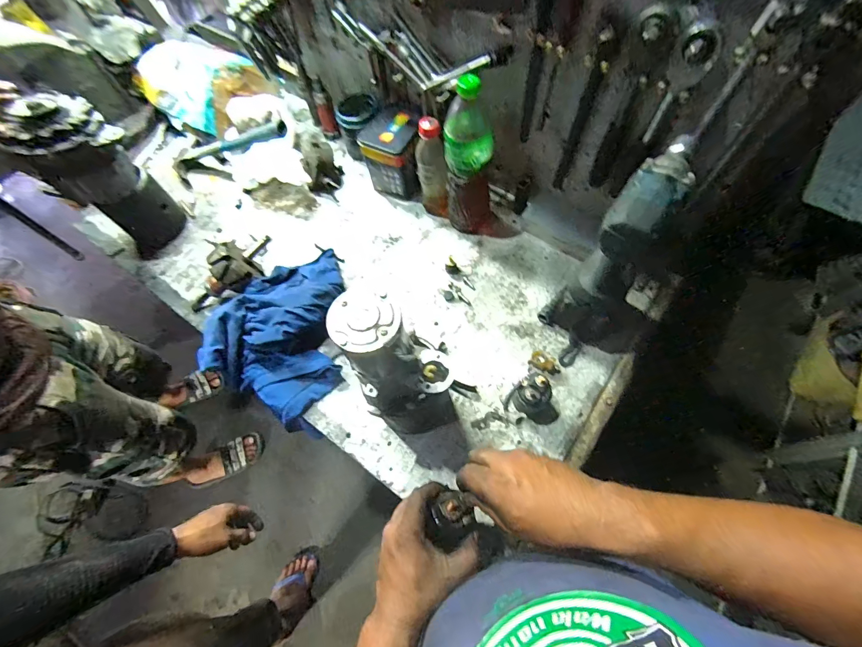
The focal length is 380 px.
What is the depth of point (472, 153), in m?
0.60
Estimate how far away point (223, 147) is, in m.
0.79
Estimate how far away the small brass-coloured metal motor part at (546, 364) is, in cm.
61.1
